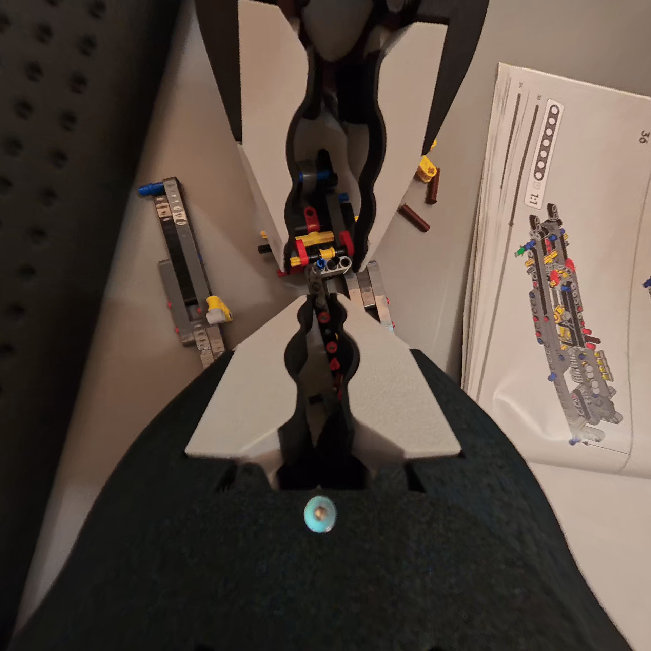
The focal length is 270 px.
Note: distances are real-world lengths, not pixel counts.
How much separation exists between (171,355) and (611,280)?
0.301m

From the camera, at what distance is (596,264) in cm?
19.0

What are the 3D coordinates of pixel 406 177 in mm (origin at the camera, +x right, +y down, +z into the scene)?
(38, -70, 128)

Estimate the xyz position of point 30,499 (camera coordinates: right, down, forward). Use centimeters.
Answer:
(-16.7, 9.8, 15.4)

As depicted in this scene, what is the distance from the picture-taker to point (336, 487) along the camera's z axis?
0.570 feet

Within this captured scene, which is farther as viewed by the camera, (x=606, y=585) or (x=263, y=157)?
(x=606, y=585)

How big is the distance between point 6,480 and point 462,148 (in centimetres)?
34.0

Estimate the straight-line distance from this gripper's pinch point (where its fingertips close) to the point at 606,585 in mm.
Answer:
272

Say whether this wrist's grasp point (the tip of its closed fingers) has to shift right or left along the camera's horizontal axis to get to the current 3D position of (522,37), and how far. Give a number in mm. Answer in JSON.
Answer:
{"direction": "right", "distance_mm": 141}

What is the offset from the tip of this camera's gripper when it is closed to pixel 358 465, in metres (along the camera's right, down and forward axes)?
(0.022, 0.103, 0.019)

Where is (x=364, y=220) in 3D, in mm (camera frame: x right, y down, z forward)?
(20, -55, 143)

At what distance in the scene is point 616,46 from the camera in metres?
0.199

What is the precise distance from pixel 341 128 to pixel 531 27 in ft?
0.519

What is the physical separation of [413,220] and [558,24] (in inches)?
7.16

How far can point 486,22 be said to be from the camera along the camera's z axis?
0.193 m

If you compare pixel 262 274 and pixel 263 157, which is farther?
pixel 262 274

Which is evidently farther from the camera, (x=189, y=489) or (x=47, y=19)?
(x=47, y=19)

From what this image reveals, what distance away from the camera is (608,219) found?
193 mm

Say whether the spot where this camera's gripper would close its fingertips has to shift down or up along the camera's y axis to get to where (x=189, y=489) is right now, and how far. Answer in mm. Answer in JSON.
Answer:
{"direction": "down", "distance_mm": 49}

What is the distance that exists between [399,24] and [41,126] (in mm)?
188

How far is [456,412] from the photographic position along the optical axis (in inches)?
2.88

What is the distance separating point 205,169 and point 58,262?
100mm

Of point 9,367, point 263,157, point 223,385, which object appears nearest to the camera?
point 223,385

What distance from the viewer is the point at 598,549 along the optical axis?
0.607ft

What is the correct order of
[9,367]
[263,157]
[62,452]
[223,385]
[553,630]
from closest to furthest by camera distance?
1. [553,630]
2. [223,385]
3. [263,157]
4. [9,367]
5. [62,452]

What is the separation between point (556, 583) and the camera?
4.4 cm

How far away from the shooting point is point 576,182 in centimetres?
19.3
